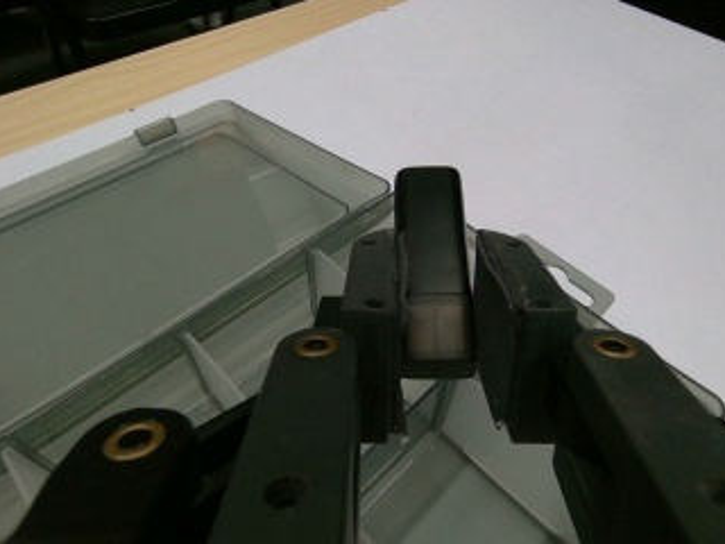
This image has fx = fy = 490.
**Tell me by how much the point at (223, 332) is farther from the camera than the point at (112, 404). Report lengths in millimetres. No need to be exact.**
40 millimeters

**closer one? the point at (664, 456) / the small black block at (433, 266)**
the point at (664, 456)

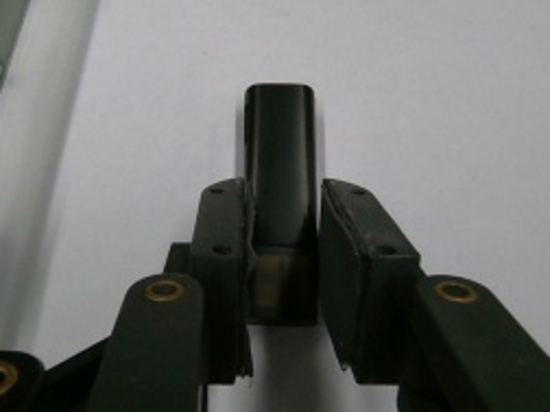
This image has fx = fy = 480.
**Tell me by how much the point at (470, 83) is farther from the camera than the point at (118, 184). Report lengths in millimetres. No need to be exact.**
24 millimeters

